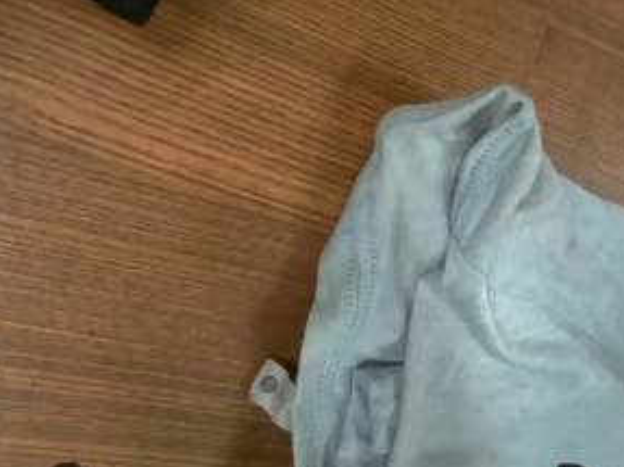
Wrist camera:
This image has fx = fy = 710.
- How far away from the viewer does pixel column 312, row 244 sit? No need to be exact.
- 24 cm
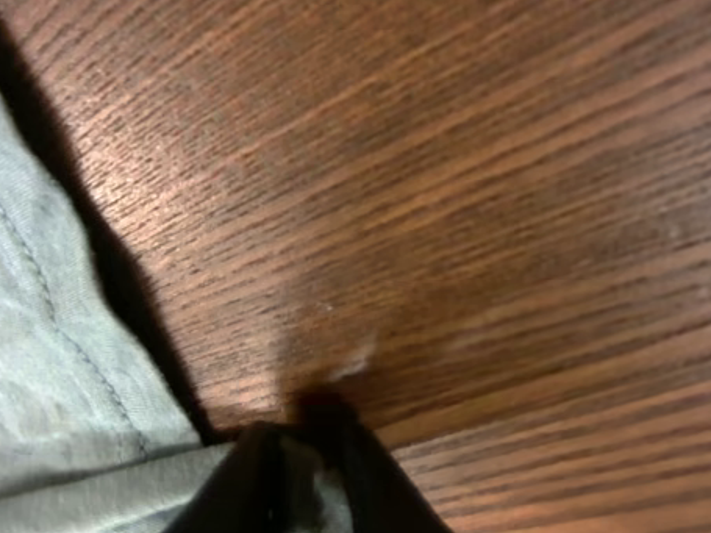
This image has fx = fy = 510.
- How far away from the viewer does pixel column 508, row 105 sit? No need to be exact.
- 7 cm
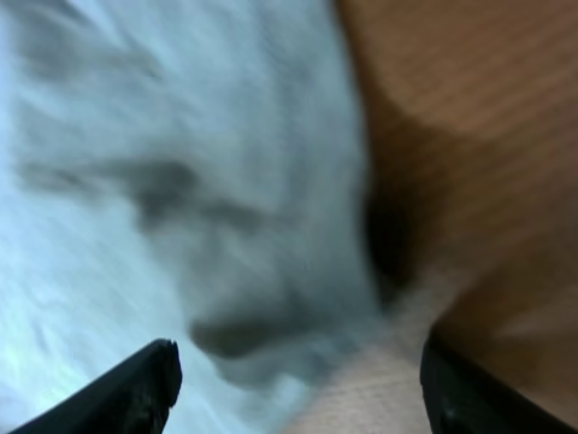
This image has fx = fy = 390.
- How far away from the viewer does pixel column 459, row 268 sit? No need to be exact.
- 9 cm
